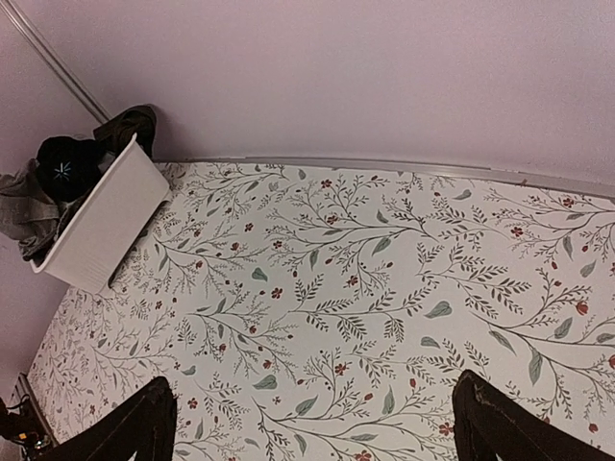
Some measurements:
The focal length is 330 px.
* **point 524,118 depth (from camera):** 33.4 centimeters.
* **point 434,193 depth (from camera):** 43.5 centimeters.
* **point 488,400 depth (from camera):** 7.1 centimeters.
* **point 455,381 depth (from camera):** 29.5 centimeters.
* **point 78,168 depth (from camera):** 51.8 centimeters.
* **point 109,270 depth (from camera):** 58.8 centimeters.
* **point 562,259 depth estimate:** 30.9 centimeters.
* **measured distance point 434,193 to point 562,259:** 19.8 centimeters.
